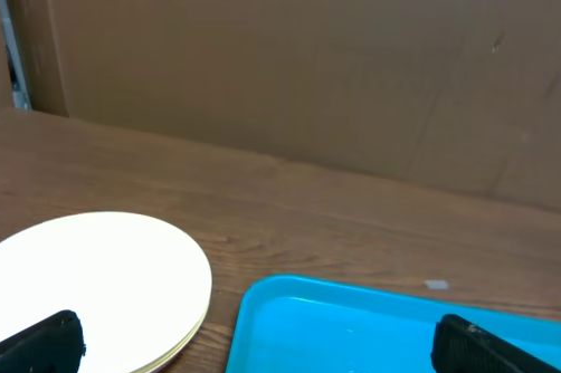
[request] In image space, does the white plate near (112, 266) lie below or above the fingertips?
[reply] above
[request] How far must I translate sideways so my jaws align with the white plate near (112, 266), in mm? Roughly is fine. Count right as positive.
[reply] -136
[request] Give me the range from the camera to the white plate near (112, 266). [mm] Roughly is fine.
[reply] 334
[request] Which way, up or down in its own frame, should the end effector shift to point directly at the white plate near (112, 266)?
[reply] down
